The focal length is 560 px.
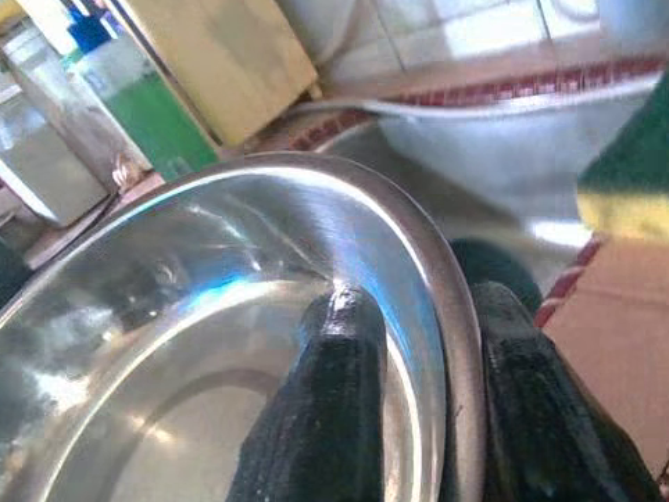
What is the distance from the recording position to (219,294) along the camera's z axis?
17.3cm

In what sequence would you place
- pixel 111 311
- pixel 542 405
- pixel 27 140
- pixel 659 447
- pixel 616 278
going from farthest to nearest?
pixel 27 140 > pixel 616 278 > pixel 111 311 > pixel 659 447 > pixel 542 405

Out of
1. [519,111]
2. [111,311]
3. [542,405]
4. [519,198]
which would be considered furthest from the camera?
[519,198]

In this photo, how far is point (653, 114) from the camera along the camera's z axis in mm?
248

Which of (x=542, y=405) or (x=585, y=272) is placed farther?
(x=585, y=272)

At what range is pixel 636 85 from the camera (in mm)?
331

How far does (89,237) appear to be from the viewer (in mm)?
167

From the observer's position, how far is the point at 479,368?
0.074 meters

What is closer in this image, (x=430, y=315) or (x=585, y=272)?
(x=430, y=315)

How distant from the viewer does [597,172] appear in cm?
24.0

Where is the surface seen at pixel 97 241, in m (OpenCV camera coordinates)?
(-0.068, -0.002, 0.166)

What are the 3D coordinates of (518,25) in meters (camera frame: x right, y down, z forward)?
(0.161, -0.196, 0.483)

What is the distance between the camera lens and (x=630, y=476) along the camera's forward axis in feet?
0.191

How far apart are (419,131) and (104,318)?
0.405m

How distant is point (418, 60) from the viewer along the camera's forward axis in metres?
0.603

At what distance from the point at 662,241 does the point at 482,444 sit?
0.184m

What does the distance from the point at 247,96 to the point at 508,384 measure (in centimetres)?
61.8

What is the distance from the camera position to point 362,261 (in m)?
0.130

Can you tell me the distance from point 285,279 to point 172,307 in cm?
4.1

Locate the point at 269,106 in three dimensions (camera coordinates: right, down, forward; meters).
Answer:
(-0.074, -0.167, 0.660)

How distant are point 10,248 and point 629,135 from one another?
74.3 centimetres

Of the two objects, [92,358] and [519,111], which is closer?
[92,358]

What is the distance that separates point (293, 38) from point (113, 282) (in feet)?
1.862
